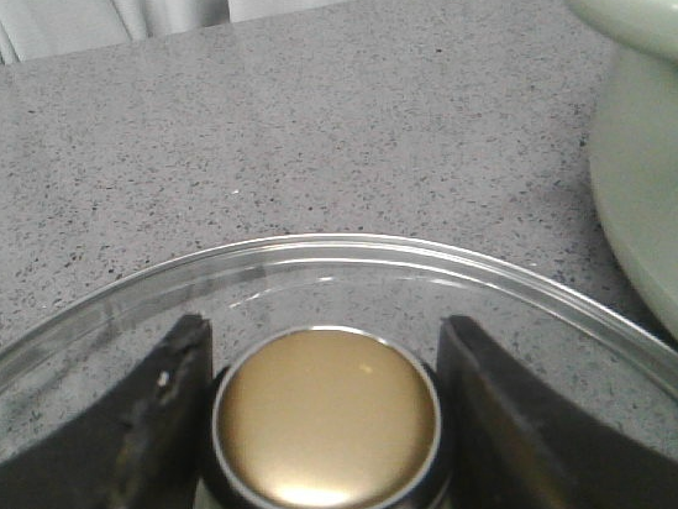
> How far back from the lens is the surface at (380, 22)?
Along the camera's viewing axis, the surface at (380, 22) is 41.8 cm out.
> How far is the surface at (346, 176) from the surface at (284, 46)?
distance from the surface at (346, 176) to the surface at (284, 46) is roughly 15.8 cm
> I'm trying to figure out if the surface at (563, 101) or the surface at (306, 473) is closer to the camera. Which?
Comparing the surface at (563, 101) and the surface at (306, 473), the smaller distance from the camera belongs to the surface at (306, 473).
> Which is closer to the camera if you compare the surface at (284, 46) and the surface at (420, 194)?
Checking the surface at (284, 46) against the surface at (420, 194), the one with less depth is the surface at (420, 194).
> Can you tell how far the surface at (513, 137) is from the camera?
The range from the camera to the surface at (513, 137) is 30.3 cm.
